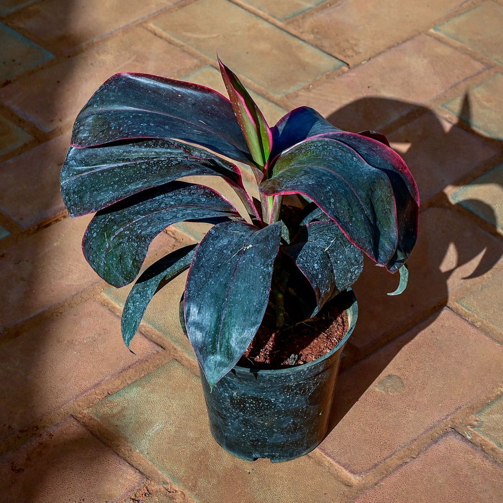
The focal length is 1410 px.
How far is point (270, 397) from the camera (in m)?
1.36
